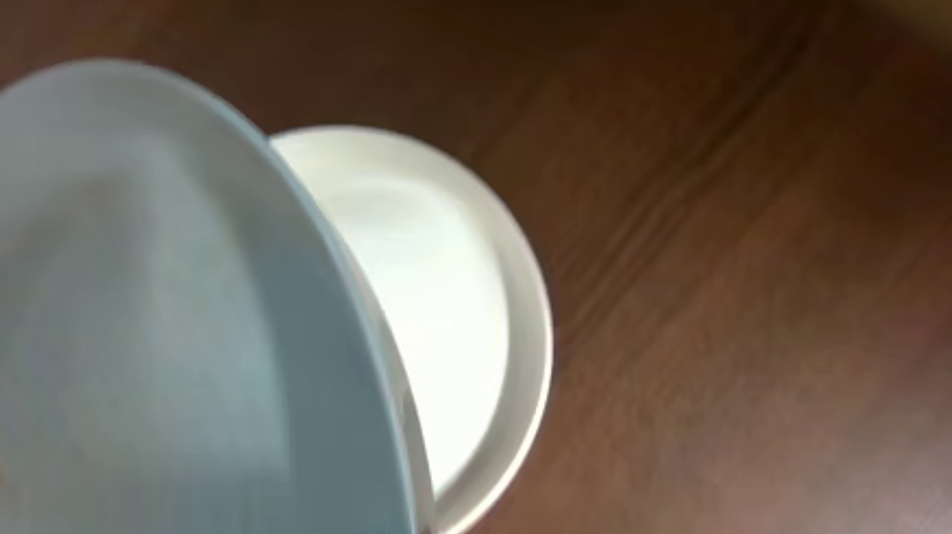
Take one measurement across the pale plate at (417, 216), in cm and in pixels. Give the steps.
Real size: about 15.2 cm
Edge pixels: (374, 129), (516, 469)
Apparent size = sqrt((516 - 374)^2 + (469 - 129)^2) = 368 px
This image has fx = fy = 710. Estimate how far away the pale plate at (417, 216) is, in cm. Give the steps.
Depth = focal length * real size / apparent size = 710 * 15.2 / 368 = 29.3 cm
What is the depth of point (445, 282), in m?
0.300
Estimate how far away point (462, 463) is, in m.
0.287
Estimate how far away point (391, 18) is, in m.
0.335
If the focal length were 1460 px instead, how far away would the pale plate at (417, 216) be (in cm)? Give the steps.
Depth = focal length * real size / apparent size = 1460 * 15.2 / 368 = 60.3 cm
